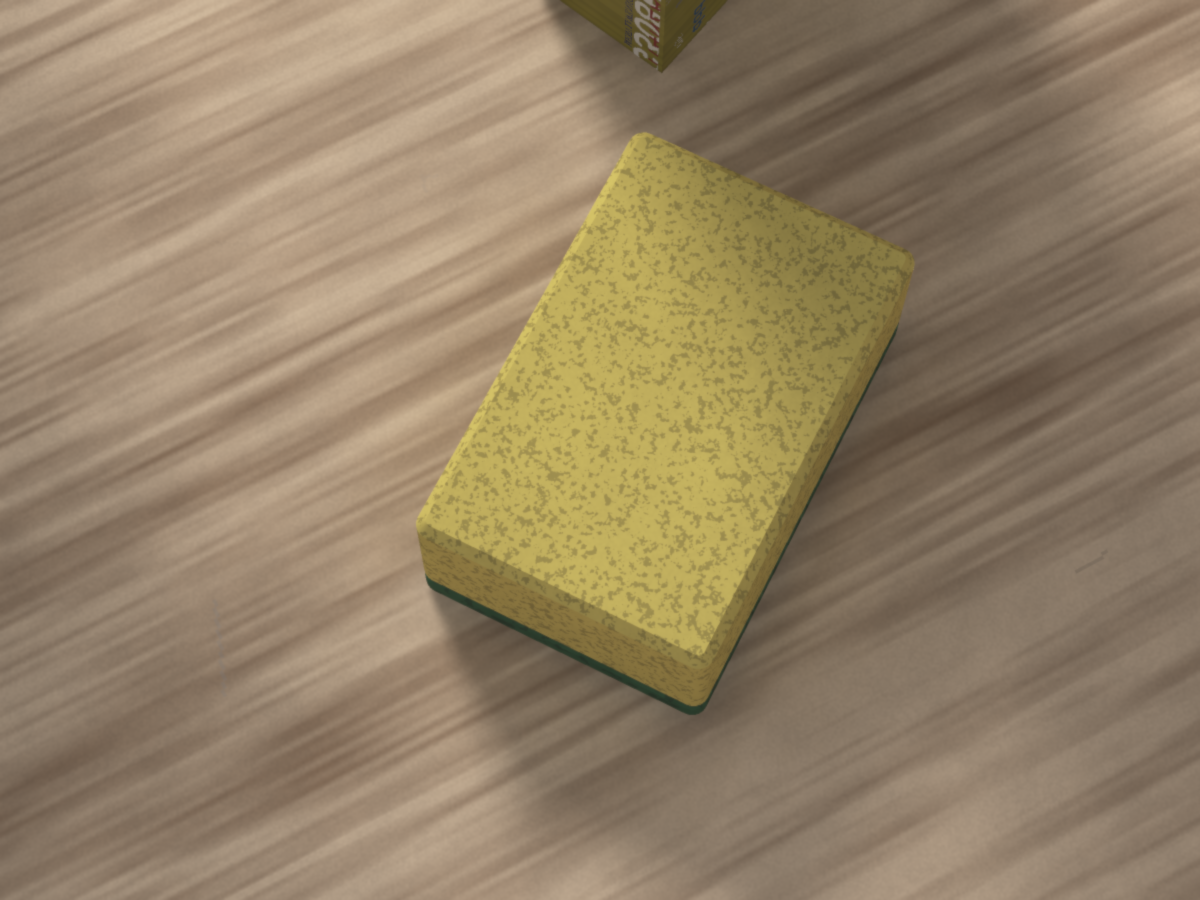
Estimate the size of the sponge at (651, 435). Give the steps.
Actual span ≈ 10.2 cm
Edge pixels: (545, 644), (776, 191)
Apparent span = √((776 - 545)² + (644 - 191)²) = 508 px
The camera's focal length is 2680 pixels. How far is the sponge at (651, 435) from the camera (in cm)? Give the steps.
Distance = focal length × actual span / apparent span = 2680 × 10.2 / 508 = 53.8 cm
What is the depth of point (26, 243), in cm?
57.1
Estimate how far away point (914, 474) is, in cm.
55.3
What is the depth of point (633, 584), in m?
0.507
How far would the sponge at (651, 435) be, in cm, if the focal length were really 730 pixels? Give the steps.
Distance = focal length × actual span / apparent span = 730 × 10.2 / 508 = 14.7 cm
